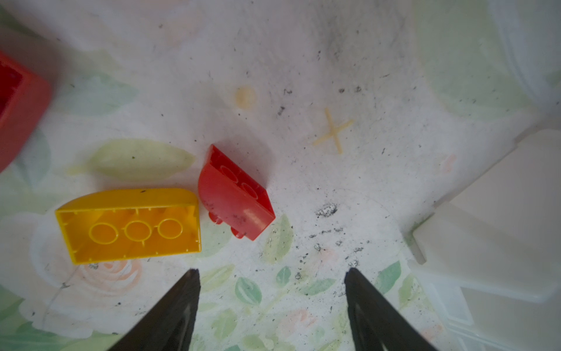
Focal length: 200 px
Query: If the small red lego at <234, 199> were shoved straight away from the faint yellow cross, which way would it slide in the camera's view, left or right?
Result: Left.
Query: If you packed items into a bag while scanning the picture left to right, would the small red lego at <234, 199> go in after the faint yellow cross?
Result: No.
